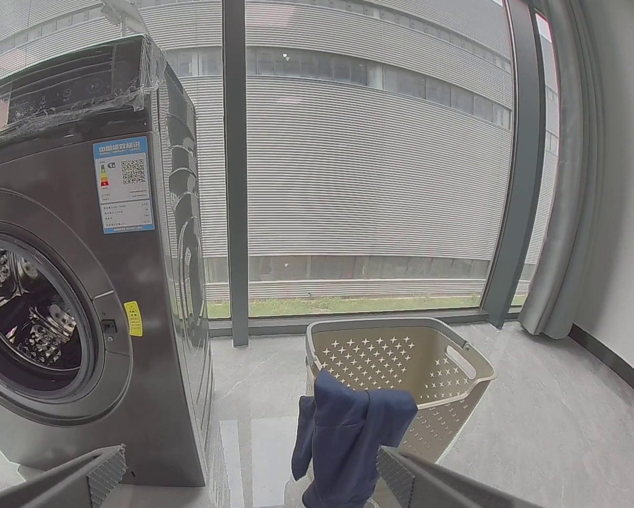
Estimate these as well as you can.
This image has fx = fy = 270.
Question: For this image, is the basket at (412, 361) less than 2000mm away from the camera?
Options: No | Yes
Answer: Yes

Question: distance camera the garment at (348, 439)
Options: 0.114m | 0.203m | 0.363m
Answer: 0.363m

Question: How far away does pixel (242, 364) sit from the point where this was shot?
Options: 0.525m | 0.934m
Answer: 0.934m

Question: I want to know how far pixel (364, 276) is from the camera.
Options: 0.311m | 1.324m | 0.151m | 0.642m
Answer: 1.324m

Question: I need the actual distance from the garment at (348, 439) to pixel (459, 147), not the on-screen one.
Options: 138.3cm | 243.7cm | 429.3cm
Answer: 138.3cm

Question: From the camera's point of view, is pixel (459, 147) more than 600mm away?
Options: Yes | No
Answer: Yes

